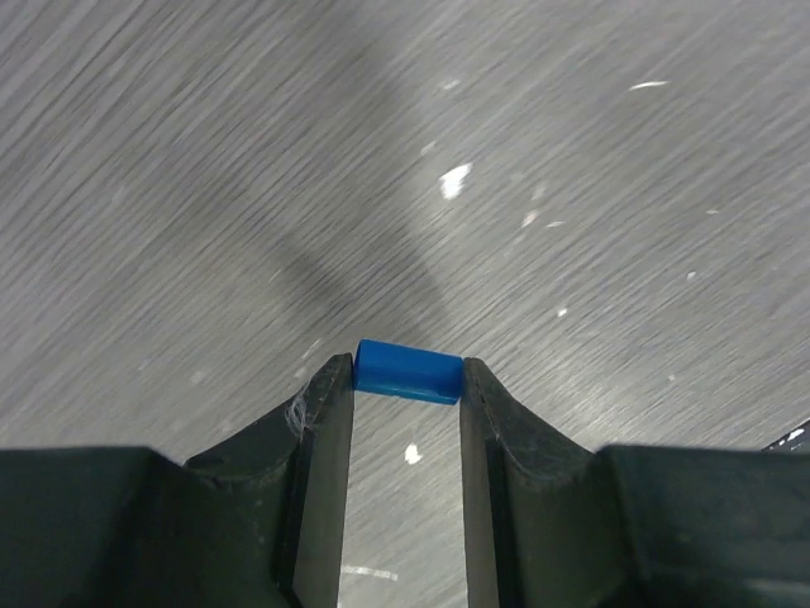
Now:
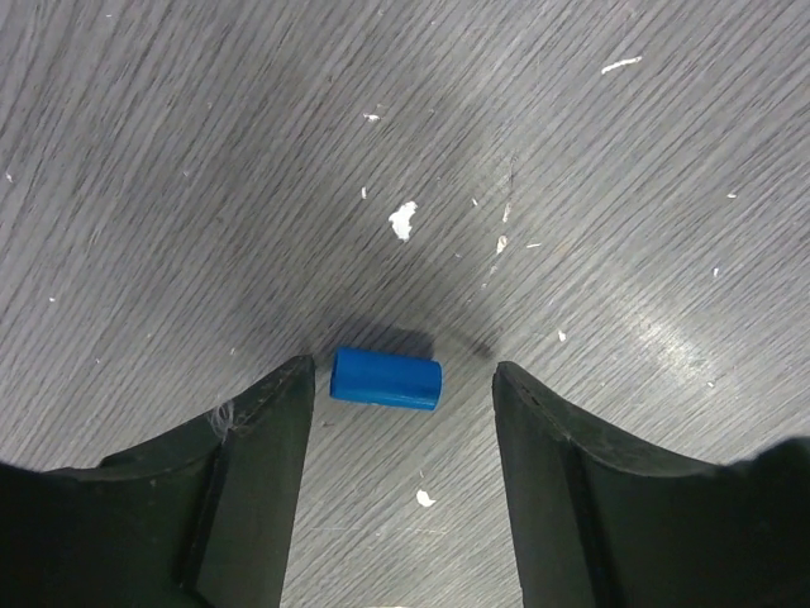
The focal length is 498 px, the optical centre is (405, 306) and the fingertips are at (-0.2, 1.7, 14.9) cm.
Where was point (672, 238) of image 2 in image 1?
[662, 240]
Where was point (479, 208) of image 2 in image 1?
[518, 181]
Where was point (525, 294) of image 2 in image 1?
[541, 266]
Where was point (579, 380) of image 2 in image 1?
[565, 358]
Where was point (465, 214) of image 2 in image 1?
[506, 185]
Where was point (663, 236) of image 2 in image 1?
[657, 236]
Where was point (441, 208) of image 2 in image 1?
[488, 175]
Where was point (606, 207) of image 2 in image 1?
[619, 201]
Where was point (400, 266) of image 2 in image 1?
[441, 223]
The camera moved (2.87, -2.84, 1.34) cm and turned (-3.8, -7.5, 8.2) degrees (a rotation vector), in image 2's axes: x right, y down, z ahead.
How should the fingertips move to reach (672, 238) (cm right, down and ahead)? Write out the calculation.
Same point in image 1: (662, 240)
Lens distortion: small
With the camera's turn undone = (662, 240) rotated by (3.8, 7.5, -8.2) degrees = (739, 155)
Parallax in y = 155 - 238 = -83 px
Pixels from centre = 155 - 306 = -151 px
Depth = (focal length · move down - pixels from centre · move ahead) / parallax = (498 · (-2.84) - (-151) · 1.34) / (-83) = (-1414.32 - (-202.34)) / (-83) = -1211.98 / (-83) = 14.6 cm
Right of the camera = (x - centre x) · depth / focal length = (672 - 405) · 14.6 / 498 = 7.8 cm
Down from the camera = (y - centre y) · depth / focal length = (238 - 306) · 14.6 / 498 = -2.0 cm
From the fingertips = (right, down, depth) - fingertips = (7.8, -2.0, 14.6) - (-0.2, 1.7, 14.9) = (8.0, -3.7, -0.3) cm
Between the fingers? no
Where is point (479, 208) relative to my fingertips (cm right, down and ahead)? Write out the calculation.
Same point in image 1: (518, 181)
Lens distortion: small
With the camera's turn undone = (518, 181) rotated by (3.8, 7.5, -8.2) degrees = (569, 119)
Parallax in x = 569 - 479 = 90 px
Pixels from centre = 569 - 405 = 164 px
Depth = (focal length · move right - pixels from centre · move ahead) / parallax = (498 · 2.87 - 164 · 1.34) / 90 = (1429.26 - 219.76) / 90 = 1209.5 / 90 = 13.4 cm
Right of the camera = (x - centre x) · depth / focal length = (479 - 405) · 13.4 / 498 = 2.0 cm
Down from the camera = (y - centre y) · depth / focal length = (208 - 306) · 13.4 / 498 = -2.6 cm
From the fingertips = (right, down, depth) - fingertips = (2.0, -2.6, 13.4) - (-0.2, 1.7, 14.9) = (2.2, -4.3, -1.5) cm
Between the fingers? no
